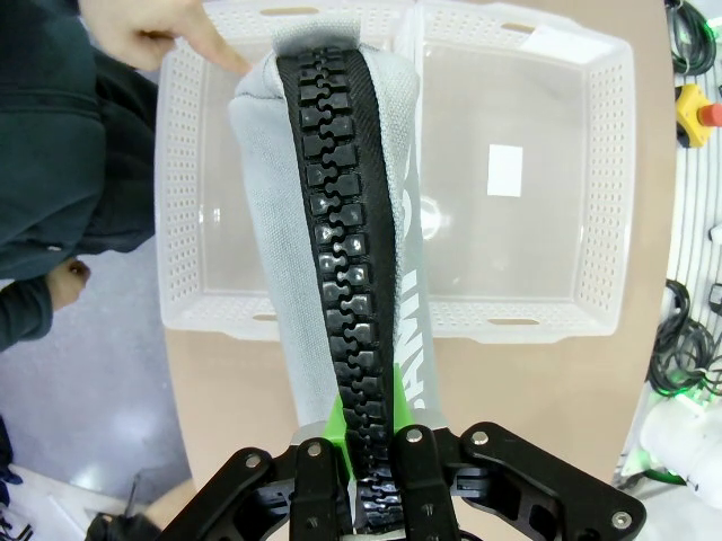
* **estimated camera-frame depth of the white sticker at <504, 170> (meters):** 0.382
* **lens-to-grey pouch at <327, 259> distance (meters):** 0.102
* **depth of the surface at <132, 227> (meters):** 0.564
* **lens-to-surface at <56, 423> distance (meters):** 1.442
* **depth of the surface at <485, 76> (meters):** 0.361
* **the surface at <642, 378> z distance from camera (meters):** 0.437
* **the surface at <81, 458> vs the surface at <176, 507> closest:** surface at <176, 507>
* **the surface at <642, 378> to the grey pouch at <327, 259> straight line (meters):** 0.522
